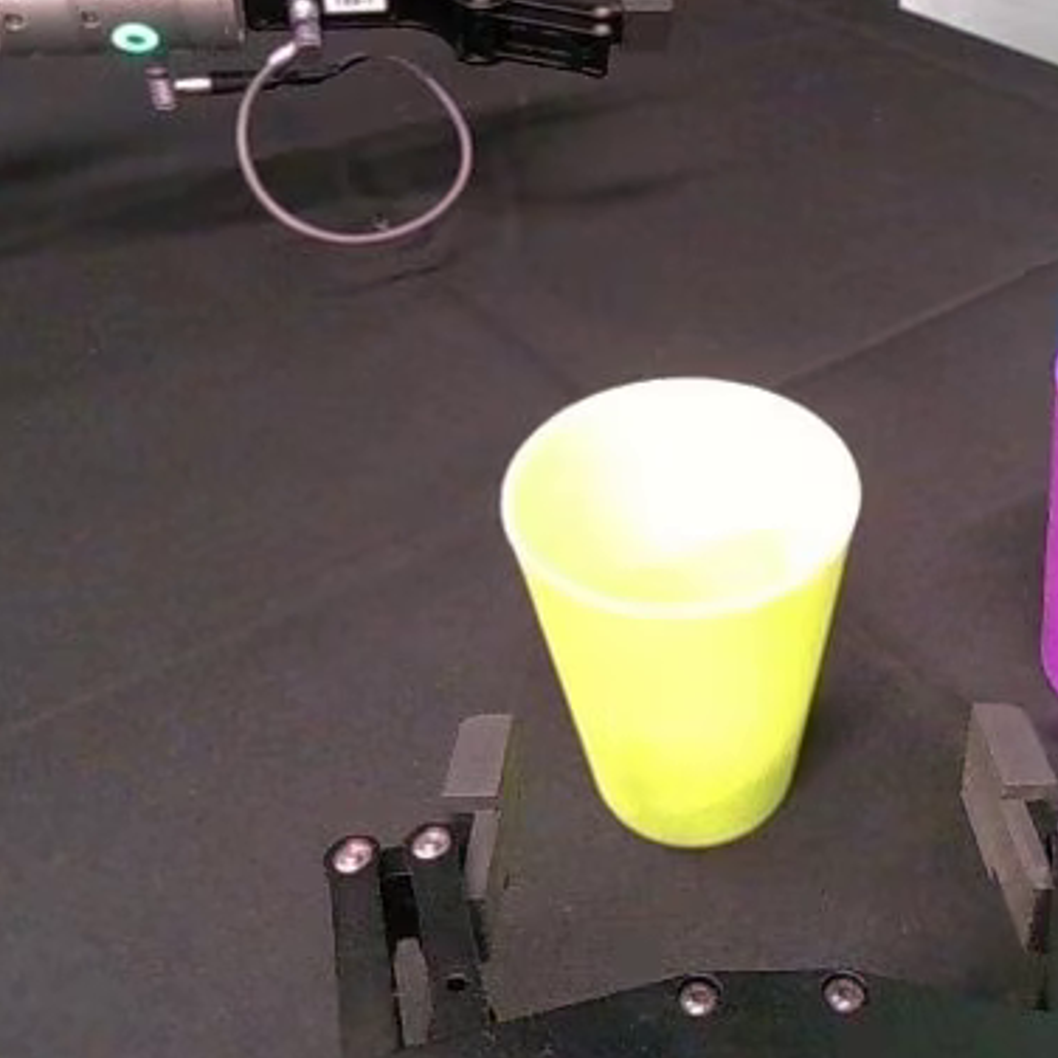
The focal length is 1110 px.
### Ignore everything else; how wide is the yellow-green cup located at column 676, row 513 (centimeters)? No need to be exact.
6cm

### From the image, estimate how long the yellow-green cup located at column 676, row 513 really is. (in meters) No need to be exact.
0.09m

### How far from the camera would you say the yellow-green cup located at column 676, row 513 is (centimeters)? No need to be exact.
23cm

